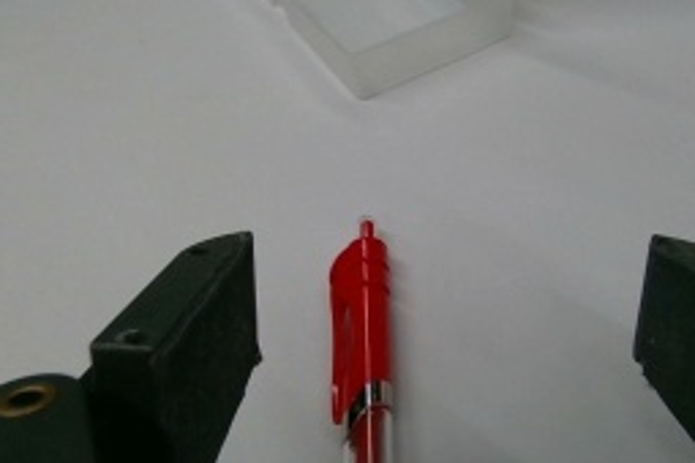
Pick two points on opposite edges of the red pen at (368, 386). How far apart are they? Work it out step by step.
True size ≈ 1.4 cm
Opposite edges: (333, 387), (390, 386)
Apparent size = √((390 − 333)² + (387 − 386)²) = 57 px
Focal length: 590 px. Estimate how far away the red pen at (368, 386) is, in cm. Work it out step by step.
Distance = focal length × true size ÷ apparent size = 590 × 1.4 ÷ 57 = 14.5 cm
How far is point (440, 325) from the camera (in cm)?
15.3
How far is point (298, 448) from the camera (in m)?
0.137
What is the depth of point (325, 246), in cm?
17.6
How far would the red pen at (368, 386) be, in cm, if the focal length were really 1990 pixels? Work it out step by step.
Distance = focal length × true size ÷ apparent size = 1990 × 1.4 ÷ 57 = 48.9 cm
